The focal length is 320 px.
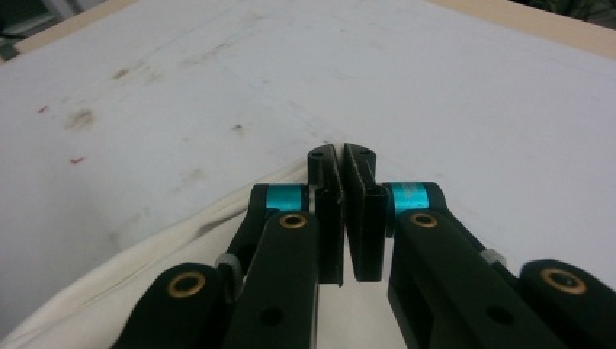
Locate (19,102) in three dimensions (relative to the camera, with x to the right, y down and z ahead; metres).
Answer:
(-0.294, -0.073, 0.320)

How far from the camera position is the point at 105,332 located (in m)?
0.168

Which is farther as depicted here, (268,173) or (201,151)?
(201,151)

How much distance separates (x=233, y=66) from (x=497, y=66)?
237 mm

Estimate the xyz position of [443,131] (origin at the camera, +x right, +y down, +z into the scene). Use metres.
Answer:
(0.099, -0.031, 0.229)

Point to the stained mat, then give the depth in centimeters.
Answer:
[218, 87], 29.1 centimeters

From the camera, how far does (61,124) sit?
290 mm

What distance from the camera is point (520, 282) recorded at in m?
0.059

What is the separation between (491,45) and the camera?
0.278m

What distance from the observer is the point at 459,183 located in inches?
7.98

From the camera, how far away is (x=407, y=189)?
87 millimetres

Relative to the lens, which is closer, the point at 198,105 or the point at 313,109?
the point at 313,109

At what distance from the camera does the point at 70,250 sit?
0.210m

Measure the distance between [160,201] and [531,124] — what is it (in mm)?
269

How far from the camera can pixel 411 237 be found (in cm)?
6.9

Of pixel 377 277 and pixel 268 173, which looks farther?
pixel 268 173

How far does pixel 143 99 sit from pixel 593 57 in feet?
1.276

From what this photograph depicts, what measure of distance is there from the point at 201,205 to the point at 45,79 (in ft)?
0.893
